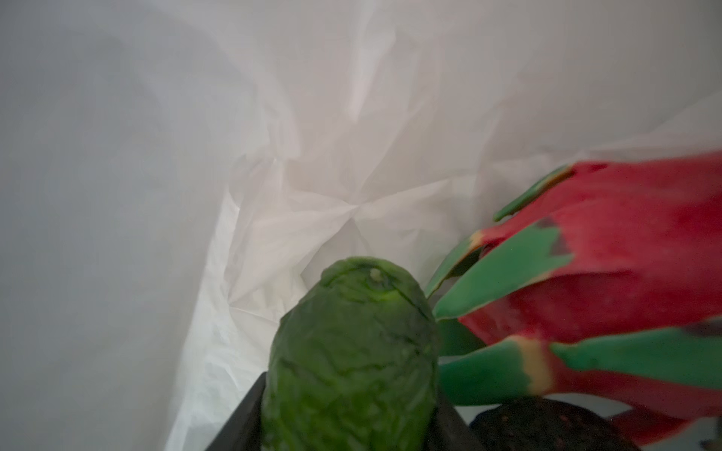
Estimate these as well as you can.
what depth is the surface at 191,127 at
[inches] Digits only. -> 10.8
Quick one: depth of the surface at 335,45 (inches)? Digits only. -> 9.1
What's the range from the camera to the surface at 470,61 (inches)? Digits only. -> 7.7
